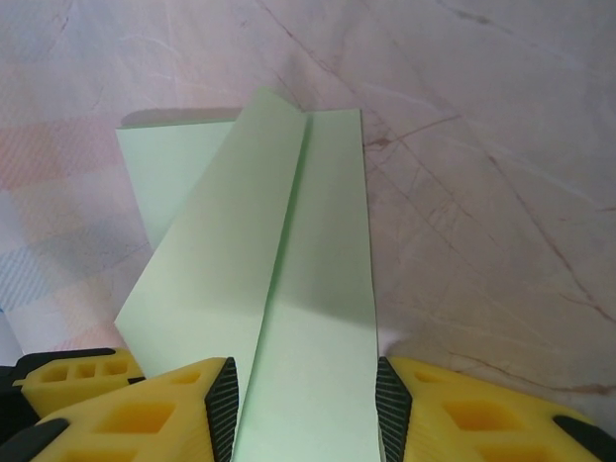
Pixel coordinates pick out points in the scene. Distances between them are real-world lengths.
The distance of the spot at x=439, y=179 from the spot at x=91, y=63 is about twelve centimetres.
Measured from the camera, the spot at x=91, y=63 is thirteen centimetres away.
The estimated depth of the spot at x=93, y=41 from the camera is twelve centimetres.
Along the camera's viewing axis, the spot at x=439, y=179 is seven centimetres out.
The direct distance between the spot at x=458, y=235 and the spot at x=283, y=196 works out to four centimetres.
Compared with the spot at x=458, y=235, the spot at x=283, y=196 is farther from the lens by two centimetres.
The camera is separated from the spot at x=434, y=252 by seven centimetres.
